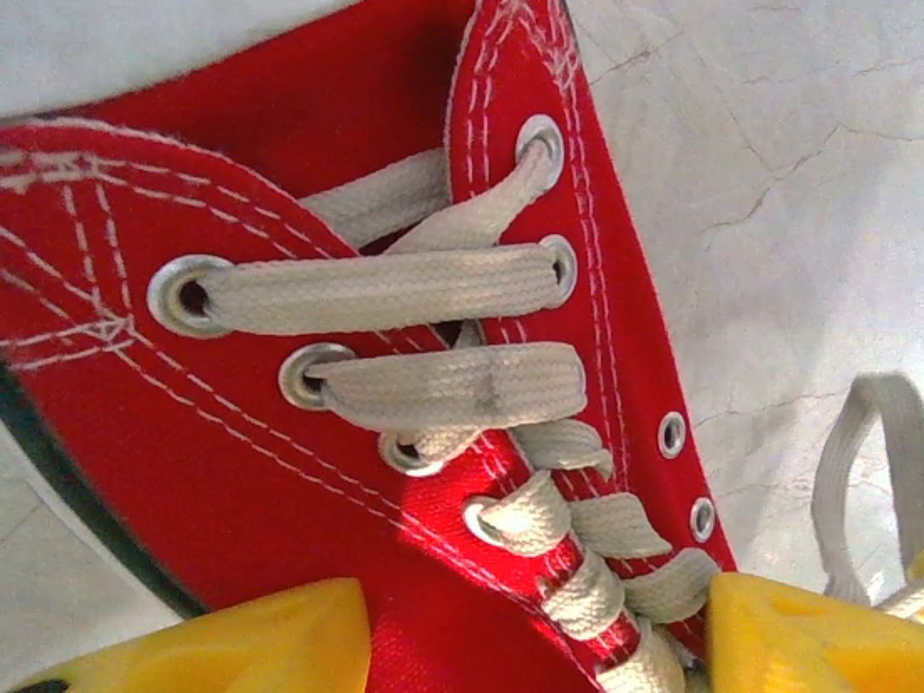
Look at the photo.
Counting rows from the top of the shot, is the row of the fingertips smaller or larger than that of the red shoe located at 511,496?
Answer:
larger
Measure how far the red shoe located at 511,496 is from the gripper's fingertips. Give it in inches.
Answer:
0.9
